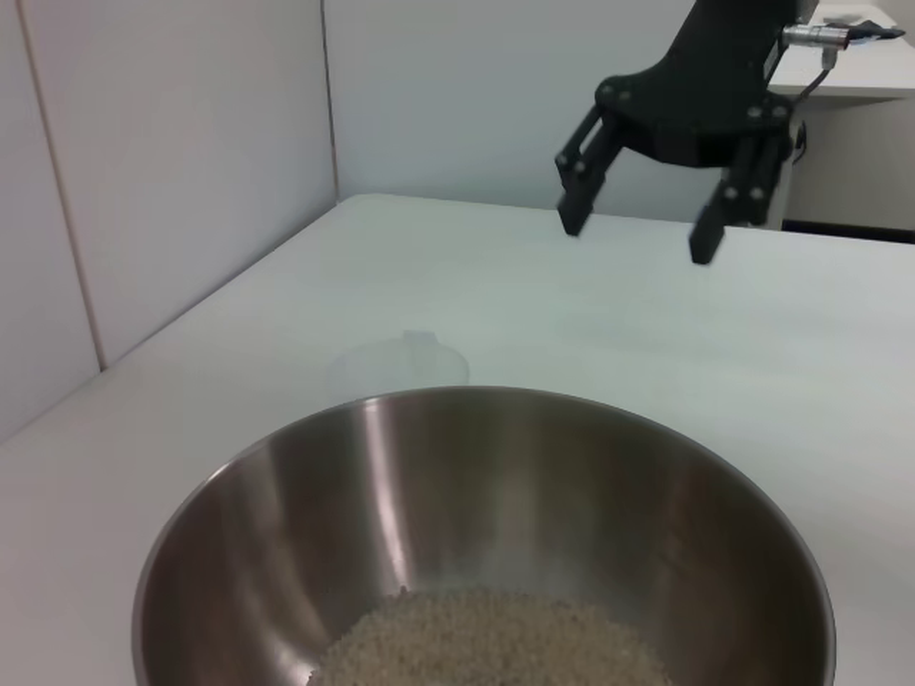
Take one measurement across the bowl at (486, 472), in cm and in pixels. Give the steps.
True size: about 21.5 cm
Edges: (159, 535), (798, 535)
Apparent size = 798 - 159 = 639 px
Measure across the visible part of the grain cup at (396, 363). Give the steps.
True size: about 9.0 cm
Edges: (328, 373), (459, 354)
Apparent size = sqrt((459 - 328)^2 + (373 - 354)^2) = 132 px
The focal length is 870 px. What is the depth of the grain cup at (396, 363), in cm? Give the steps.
Distance = focal length * true size / apparent size = 870 * 9.0 / 132 = 59.3 cm
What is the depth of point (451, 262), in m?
0.738
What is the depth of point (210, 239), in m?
0.684
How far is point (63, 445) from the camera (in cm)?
50.8
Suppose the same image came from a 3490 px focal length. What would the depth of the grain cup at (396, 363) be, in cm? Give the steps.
Distance = focal length * true size / apparent size = 3490 * 9.0 / 132 = 238.0 cm
